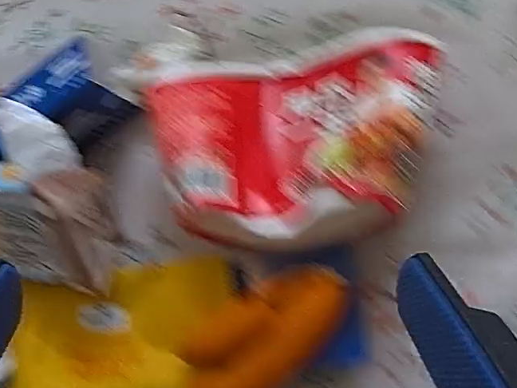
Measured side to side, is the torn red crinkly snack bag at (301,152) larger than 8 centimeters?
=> Yep
